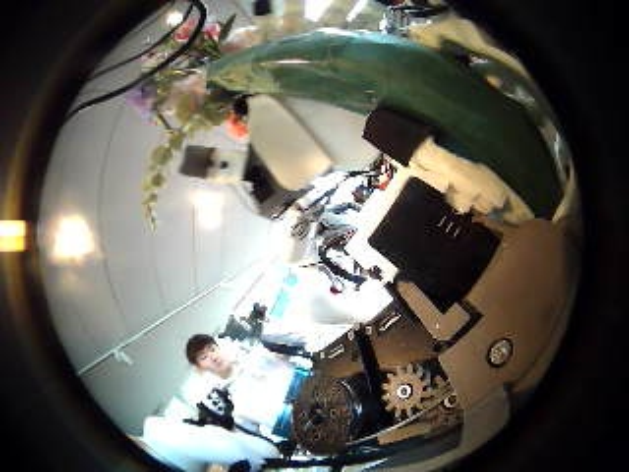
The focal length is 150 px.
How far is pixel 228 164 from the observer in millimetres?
111

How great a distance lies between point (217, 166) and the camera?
0.362 feet

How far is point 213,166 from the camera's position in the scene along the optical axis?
0.111m

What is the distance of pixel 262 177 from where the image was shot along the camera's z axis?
0.429 ft

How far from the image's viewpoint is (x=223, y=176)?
11.3 centimetres
